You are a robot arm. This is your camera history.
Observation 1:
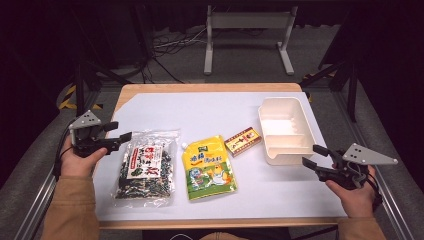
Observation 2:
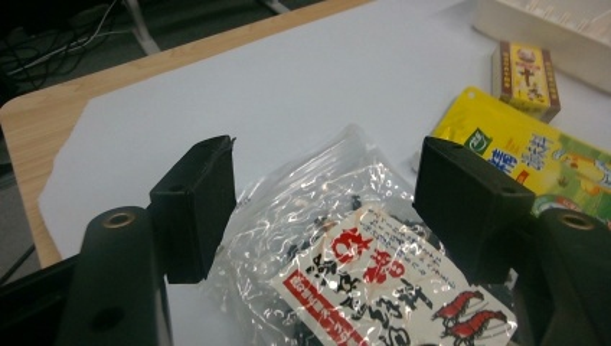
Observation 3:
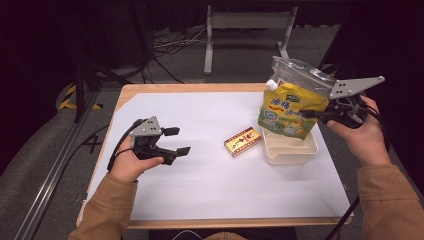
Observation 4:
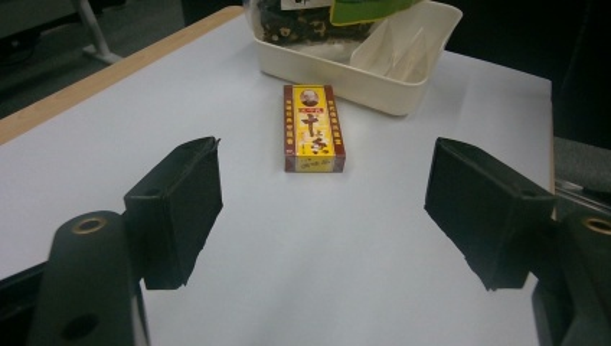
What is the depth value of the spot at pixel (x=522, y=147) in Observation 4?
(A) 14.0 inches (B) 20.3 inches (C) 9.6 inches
(A)
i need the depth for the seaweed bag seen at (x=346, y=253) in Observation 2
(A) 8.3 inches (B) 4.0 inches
(A)
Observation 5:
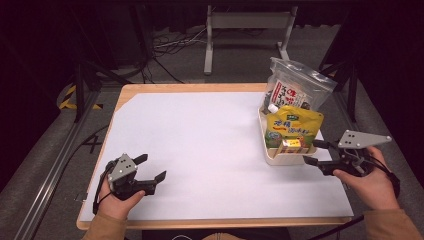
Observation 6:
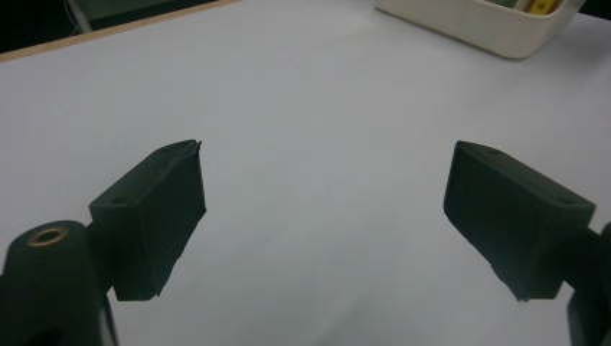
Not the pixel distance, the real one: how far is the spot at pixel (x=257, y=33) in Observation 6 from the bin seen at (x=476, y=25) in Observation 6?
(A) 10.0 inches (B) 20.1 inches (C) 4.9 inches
(A)
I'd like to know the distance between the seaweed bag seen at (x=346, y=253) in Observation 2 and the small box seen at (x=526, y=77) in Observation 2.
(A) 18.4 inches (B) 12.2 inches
(B)
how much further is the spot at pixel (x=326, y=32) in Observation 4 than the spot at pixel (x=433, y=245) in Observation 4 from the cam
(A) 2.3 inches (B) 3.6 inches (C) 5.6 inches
(C)
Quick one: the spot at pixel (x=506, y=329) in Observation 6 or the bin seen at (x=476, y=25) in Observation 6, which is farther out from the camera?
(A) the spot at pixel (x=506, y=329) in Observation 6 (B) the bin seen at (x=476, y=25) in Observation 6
(B)
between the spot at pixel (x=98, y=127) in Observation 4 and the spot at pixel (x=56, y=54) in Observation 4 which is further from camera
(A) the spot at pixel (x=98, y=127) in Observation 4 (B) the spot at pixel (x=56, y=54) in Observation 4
(B)
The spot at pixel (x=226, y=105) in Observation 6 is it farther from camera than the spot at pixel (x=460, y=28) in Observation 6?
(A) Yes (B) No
(B)
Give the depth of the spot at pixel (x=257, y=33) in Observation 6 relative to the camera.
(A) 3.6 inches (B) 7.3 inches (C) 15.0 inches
(C)
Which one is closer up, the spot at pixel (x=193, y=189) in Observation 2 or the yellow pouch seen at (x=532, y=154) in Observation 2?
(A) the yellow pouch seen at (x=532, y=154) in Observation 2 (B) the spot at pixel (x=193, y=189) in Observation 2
(B)
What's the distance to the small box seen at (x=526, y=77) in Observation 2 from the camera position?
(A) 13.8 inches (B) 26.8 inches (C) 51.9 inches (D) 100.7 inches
(A)
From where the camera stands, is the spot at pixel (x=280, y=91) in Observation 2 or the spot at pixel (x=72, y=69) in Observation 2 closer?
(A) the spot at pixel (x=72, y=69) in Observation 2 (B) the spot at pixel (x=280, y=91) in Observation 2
(B)
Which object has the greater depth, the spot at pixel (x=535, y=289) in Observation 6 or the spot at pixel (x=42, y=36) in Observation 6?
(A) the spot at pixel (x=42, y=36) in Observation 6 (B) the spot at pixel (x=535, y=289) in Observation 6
(A)
